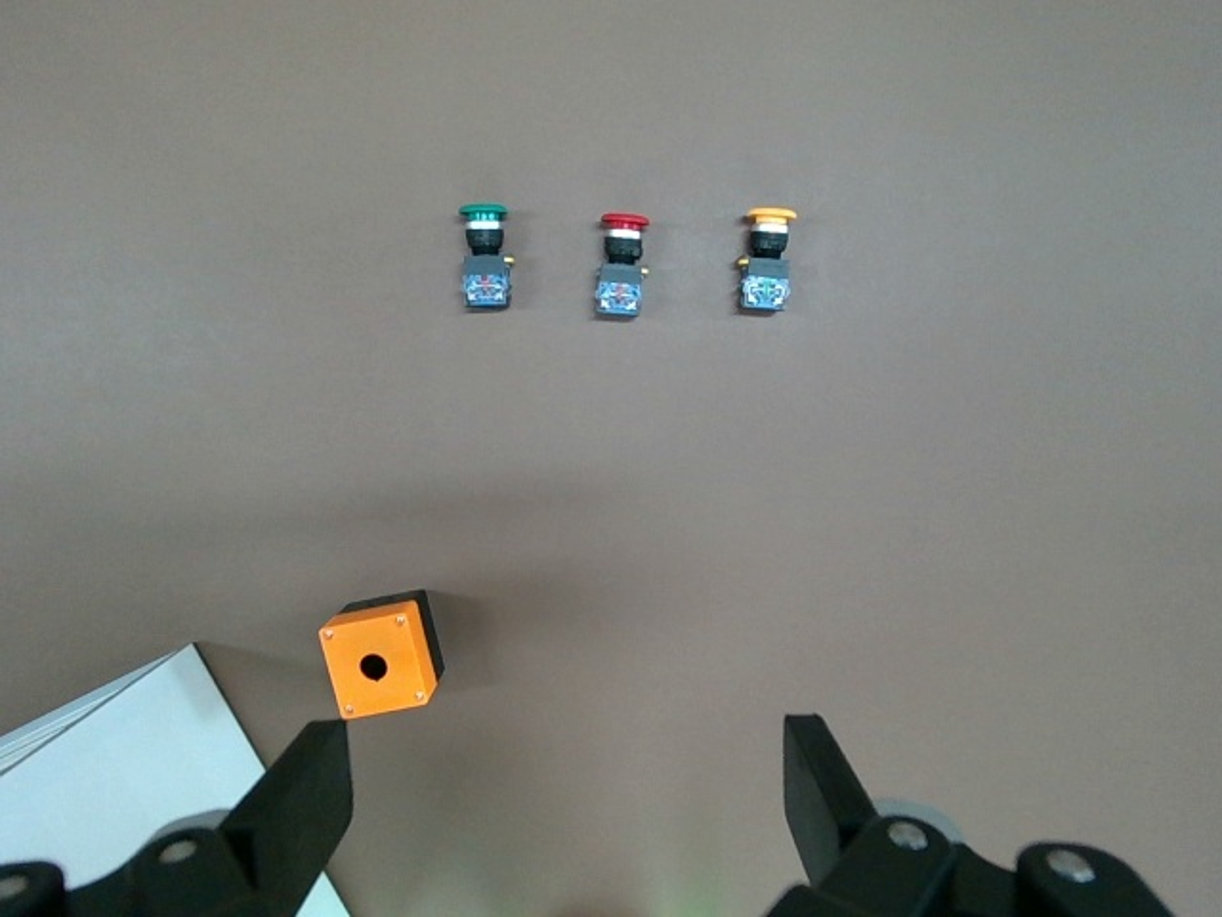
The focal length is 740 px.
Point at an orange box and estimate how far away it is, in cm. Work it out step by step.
Pixel: (379, 644)
Opposite edges: (369, 600), (396, 710)
Size in the image = √((396 − 369)² + (710 − 600)²) = 113 px
True size ≈ 9.1 cm
Distance = focal length × true size / size in the image = 740 × 9.1 / 113 = 59.6 cm
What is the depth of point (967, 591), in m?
0.64
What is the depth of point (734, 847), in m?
0.68
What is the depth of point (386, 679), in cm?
58.3
